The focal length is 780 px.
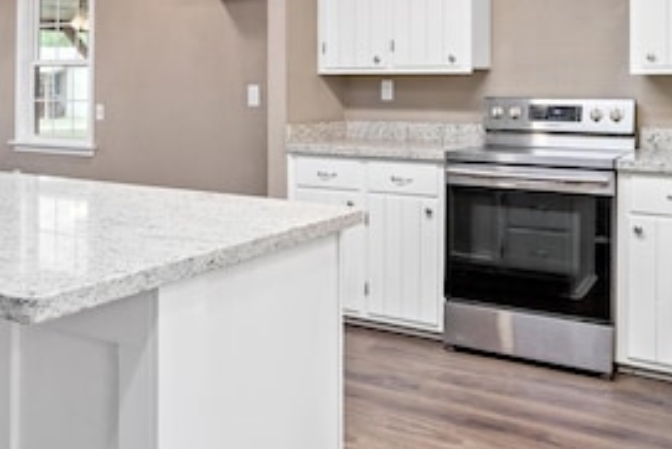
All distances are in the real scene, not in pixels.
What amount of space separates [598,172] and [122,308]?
2319 mm

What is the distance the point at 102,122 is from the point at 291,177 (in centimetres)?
225

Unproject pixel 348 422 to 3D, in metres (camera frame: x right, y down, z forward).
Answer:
(0.05, 0.70, 2.96)

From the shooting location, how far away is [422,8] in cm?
394

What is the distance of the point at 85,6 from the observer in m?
5.84

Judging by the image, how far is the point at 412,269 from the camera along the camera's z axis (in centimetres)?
382

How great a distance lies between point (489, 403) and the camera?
10.3 ft

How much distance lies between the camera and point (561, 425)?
293cm

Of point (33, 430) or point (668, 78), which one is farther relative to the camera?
point (668, 78)

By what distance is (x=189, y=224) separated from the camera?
1.83m

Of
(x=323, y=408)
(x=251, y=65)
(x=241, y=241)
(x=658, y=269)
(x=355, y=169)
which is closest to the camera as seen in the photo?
(x=241, y=241)

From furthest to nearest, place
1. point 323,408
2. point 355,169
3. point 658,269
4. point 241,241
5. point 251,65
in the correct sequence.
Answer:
point 251,65 > point 355,169 > point 658,269 > point 323,408 > point 241,241

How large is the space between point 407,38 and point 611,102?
107 centimetres

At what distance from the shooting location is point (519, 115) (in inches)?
158

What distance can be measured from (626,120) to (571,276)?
91 centimetres

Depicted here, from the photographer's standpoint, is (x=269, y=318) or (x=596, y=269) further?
(x=596, y=269)

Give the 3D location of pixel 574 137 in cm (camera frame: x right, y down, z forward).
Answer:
(120, -45, 389)

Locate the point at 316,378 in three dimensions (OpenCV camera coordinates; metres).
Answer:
(-0.05, 0.38, 2.04)

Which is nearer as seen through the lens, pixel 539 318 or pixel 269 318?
pixel 269 318

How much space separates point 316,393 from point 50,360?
2.24ft

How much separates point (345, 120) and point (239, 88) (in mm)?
874

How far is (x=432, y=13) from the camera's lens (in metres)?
3.92

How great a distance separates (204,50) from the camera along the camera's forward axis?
16.9 ft
